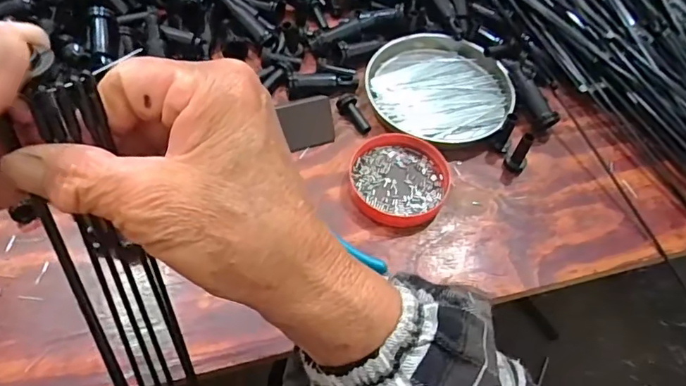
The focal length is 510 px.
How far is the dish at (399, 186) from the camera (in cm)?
42.0
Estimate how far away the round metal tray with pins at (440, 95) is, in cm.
48.4
